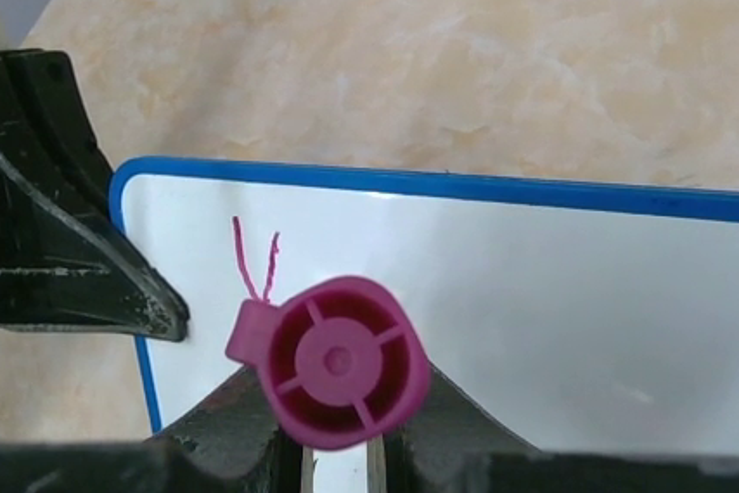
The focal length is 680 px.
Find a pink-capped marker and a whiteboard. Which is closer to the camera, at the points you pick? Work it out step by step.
Pink-capped marker: pixel (340, 362), depth ~ 7.9 cm
Whiteboard: pixel (613, 319), depth ~ 16.3 cm
Depths: 7.9 < 16.3
Answer: pink-capped marker
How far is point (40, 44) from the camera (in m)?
0.60
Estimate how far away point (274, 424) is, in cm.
8.5
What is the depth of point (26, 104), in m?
0.25
